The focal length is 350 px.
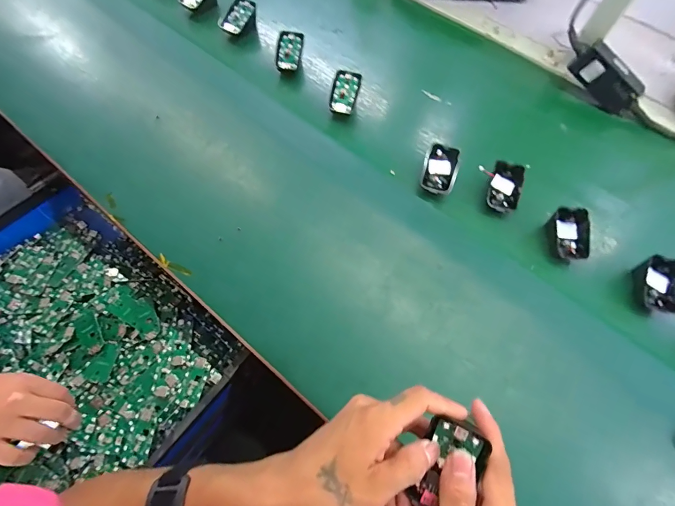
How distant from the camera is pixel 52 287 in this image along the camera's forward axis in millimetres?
548

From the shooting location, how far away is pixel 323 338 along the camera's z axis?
1.436 feet

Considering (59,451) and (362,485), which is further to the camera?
(59,451)

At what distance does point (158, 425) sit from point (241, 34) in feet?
2.14

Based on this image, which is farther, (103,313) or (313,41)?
(313,41)

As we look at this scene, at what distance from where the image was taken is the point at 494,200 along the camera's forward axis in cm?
49.9

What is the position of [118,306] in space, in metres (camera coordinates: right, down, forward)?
(-0.331, 0.080, 0.535)

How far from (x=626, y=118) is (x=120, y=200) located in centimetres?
80.7

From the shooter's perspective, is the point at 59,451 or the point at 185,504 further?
the point at 59,451

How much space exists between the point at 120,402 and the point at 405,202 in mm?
486

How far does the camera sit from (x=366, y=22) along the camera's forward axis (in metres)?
0.85

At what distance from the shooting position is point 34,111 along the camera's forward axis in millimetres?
506

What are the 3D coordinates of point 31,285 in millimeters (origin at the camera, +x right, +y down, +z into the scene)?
(-470, 49, 544)

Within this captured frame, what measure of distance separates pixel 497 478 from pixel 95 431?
0.49 m

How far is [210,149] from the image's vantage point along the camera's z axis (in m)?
0.51

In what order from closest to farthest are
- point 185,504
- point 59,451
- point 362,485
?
1. point 362,485
2. point 185,504
3. point 59,451

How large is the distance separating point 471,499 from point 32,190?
0.71 meters

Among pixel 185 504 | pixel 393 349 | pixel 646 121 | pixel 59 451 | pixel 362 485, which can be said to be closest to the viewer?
pixel 362 485

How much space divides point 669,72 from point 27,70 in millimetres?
1114

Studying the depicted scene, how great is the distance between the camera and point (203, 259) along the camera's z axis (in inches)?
17.61

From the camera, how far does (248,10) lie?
63.0 centimetres

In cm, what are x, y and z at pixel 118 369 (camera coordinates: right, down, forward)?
(-31.3, 16.7, 50.7)

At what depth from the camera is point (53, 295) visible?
54.4 cm
